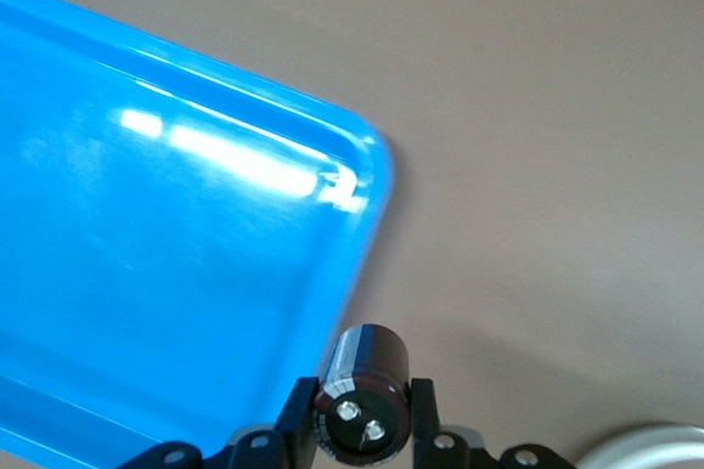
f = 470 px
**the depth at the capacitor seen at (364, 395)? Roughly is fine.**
14 cm

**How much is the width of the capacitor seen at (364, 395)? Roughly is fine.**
3 cm

